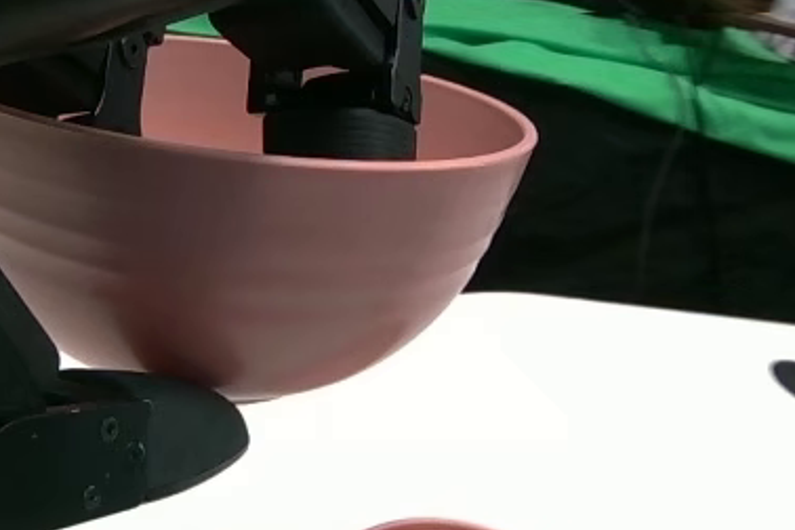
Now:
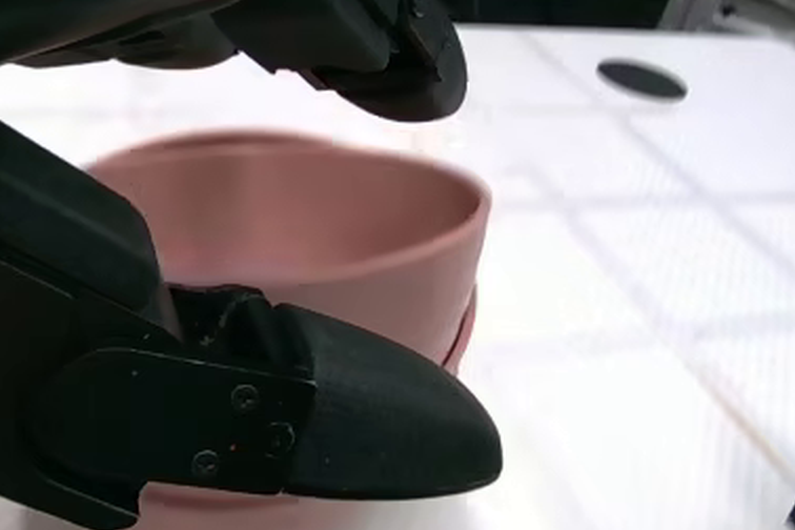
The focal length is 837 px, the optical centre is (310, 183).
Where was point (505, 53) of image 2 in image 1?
[678, 339]
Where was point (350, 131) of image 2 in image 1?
[533, 418]
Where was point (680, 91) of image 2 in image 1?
out of view
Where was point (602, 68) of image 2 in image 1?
[775, 367]
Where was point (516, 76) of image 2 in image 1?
[689, 368]
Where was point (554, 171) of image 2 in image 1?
[725, 487]
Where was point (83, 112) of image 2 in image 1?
hidden
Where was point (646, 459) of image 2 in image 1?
out of view
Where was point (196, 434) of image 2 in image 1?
on the gripper
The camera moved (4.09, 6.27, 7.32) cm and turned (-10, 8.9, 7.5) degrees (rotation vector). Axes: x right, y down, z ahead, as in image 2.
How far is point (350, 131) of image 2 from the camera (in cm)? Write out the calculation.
Match in image 1: (533, 418)
Lens distortion: small
Corrected for the turn = (533, 418) rotated by (10, -8.9, -7.5) degrees = (411, 241)
Shift in y = 241 - 131 = 110 px
Pixels from centre = 241 - 183 = 58 px
Depth = (focal length * move down - pixels from centre * move ahead) / shift = (837 * 6.27 - 58 * 7.32) / 110 = (5247.99 - 424.56) / 110 = 4823.43 / 110 = 43.8 cm
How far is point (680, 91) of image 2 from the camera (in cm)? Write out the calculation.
Match in image 1: out of view, so can't triangulate
Depth ~ 54.8 cm
